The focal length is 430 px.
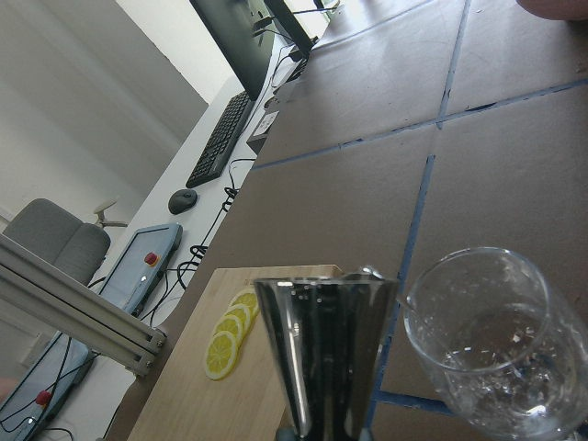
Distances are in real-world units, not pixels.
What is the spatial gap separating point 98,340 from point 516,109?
625 millimetres

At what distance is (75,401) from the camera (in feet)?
2.984

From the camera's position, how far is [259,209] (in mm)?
752

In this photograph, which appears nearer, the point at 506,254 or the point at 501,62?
the point at 506,254

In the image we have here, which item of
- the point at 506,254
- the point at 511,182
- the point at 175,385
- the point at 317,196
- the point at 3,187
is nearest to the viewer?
the point at 506,254

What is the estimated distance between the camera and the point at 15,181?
7.430 feet

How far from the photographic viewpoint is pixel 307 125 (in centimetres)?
84.5

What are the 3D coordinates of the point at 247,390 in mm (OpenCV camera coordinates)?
(-52, 187, 478)

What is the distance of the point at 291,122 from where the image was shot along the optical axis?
89.9 cm

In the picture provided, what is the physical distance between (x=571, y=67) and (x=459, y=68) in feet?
0.550

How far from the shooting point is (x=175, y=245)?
3.493 feet

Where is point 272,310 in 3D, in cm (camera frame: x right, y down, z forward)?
(-0.6, 2.4, 11.6)

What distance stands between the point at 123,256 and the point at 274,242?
0.681 metres

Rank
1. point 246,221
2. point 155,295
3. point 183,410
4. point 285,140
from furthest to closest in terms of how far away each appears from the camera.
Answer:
point 155,295
point 285,140
point 246,221
point 183,410

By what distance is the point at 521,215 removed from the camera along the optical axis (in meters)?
0.431

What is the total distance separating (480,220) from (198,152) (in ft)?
3.696

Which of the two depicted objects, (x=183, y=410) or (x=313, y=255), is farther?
(x=313, y=255)

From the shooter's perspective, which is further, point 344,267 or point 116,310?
point 116,310

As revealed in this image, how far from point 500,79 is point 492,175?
182mm

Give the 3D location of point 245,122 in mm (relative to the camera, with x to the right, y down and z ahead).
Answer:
(-154, -316, 1348)

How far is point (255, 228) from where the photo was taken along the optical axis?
0.717m

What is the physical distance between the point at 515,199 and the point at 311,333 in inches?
16.10

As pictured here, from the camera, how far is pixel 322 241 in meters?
0.591
